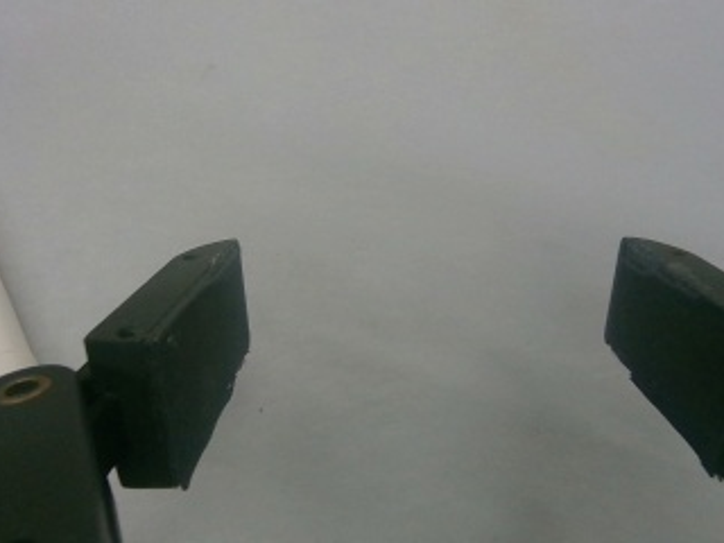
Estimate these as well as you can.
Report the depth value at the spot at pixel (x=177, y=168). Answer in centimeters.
15.6 centimeters.

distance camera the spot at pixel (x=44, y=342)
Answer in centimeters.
12.7 centimeters.

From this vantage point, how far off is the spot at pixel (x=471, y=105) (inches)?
6.6 inches.

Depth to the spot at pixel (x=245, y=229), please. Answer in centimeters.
14.4 centimeters.

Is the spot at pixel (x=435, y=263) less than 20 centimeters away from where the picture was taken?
Yes.

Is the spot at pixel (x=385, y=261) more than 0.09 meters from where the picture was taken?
Yes.

